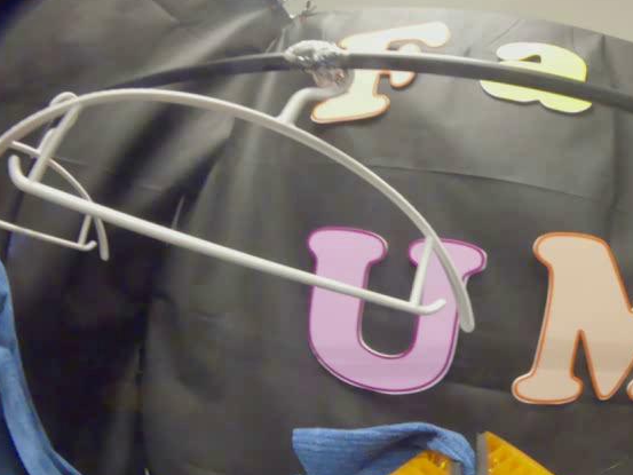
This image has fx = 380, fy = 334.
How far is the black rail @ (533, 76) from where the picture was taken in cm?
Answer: 19.7 centimetres
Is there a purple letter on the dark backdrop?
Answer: Yes, there is.
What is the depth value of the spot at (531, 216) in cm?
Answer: 48.0 centimetres
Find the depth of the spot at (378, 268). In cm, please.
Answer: 56.8 centimetres
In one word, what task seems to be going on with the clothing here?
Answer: Hanging
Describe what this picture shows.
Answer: White hangers are on a black rail in front of a dark backdrop with colourful cut-out letters, with blue fabric and orange gripper fingers at the bottom.
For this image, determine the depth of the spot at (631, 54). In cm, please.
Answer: 57.5 centimetres
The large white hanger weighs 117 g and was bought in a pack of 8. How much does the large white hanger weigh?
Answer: The large white hanger weighs 117 g.
